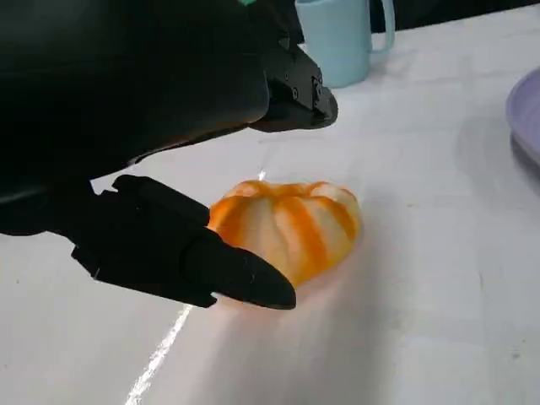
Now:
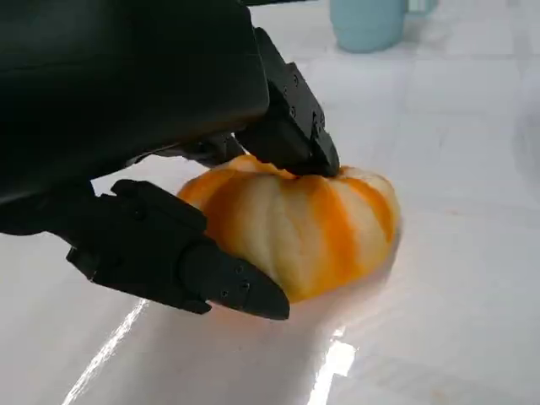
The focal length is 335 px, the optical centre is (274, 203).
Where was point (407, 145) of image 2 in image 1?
[374, 160]
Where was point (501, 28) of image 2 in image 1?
[451, 55]
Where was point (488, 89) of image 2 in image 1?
[438, 109]
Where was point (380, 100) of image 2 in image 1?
[354, 127]
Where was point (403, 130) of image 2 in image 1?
[372, 149]
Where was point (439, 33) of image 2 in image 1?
[401, 64]
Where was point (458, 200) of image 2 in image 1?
[412, 198]
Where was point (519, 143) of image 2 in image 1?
[459, 150]
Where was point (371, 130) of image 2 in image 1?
[347, 151]
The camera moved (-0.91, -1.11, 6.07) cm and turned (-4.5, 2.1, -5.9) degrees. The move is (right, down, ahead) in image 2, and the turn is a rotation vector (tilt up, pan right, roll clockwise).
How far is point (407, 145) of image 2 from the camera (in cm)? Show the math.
In image 1: (374, 160)
Lens distortion: small
Corrected for the turn = (374, 160) rotated by (4.5, -2.1, 5.9) degrees = (367, 144)
Parallax in x = 367 - 407 = -40 px
Pixels from centre = 367 - 274 = 93 px
Depth = (focal length * move right - pixels from centre * move ahead) / parallax = (335 * (-0.91) - 93 * 6.07) / (-40) = (-304.85 - 564.51) / (-40) = -869.36 / (-40) = 21.7 cm
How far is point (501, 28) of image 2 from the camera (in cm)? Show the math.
In image 1: (451, 55)
Lens distortion: small
Corrected for the turn = (451, 55) rotated by (4.5, -2.1, 5.9) degrees = (457, 45)
Parallax in x = 457 - 501 = -44 px
Pixels from centre = 457 - 274 = 183 px
Depth = (focal length * move right - pixels from centre * move ahead) / parallax = (335 * (-0.91) - 183 * 6.07) / (-44) = (-304.85 - 1110.81) / (-44) = -1415.66 / (-44) = 32.2 cm
